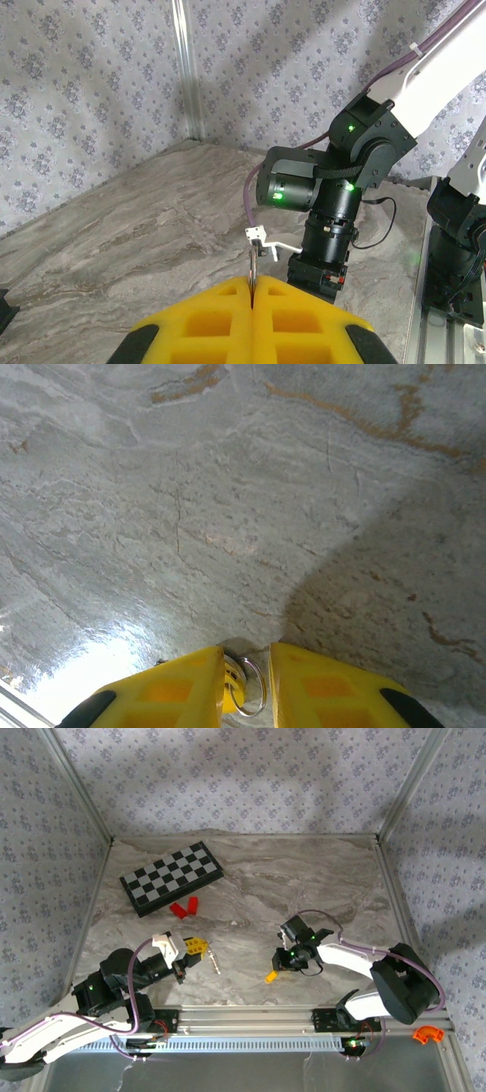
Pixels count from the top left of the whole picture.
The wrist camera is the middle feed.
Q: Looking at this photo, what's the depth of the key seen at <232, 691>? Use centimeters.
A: 10.2
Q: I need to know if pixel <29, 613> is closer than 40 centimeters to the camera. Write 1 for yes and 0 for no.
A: 1
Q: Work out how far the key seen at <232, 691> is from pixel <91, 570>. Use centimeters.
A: 7.3
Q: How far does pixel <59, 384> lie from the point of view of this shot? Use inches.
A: 3.7
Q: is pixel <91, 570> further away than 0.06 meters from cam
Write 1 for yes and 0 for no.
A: 1
